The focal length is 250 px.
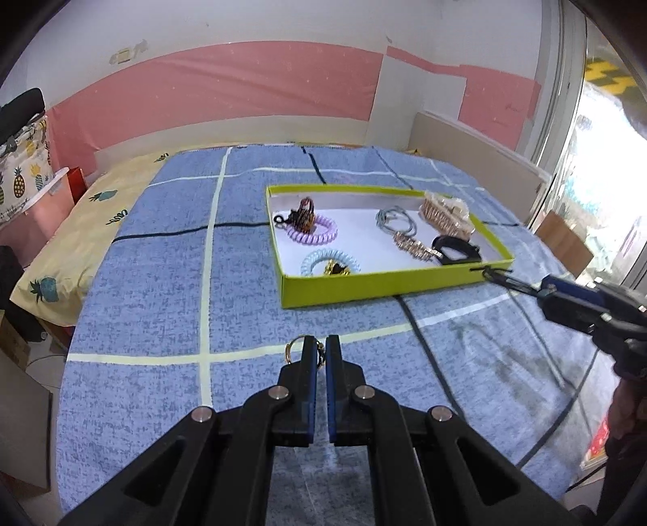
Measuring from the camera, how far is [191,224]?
0.834 feet

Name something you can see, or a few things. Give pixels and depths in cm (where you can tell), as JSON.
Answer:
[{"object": "small gold ring", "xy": [292, 351]}, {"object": "lime-green tray", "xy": [384, 279], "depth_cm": 18.9}]

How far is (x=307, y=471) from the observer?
0.352 feet

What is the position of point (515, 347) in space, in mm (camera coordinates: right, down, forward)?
(193, 69, 182)

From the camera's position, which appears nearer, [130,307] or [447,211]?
[130,307]

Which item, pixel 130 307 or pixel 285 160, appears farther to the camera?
pixel 285 160

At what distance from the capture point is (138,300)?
0.565ft

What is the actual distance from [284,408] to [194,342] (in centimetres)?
11.5

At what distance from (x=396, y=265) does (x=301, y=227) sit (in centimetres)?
10.2

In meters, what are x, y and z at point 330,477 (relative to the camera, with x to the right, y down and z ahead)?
(0.006, 0.111, 0.106)

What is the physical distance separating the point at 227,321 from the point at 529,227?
107.5 cm

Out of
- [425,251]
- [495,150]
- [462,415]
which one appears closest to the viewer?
[462,415]

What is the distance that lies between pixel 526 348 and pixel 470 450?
8.60 inches

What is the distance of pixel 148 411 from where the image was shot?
0.114 meters

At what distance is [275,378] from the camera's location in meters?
0.148

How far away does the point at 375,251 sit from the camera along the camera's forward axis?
0.253 m

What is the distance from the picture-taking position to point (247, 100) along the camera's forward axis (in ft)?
3.408

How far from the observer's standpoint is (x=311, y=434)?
66mm
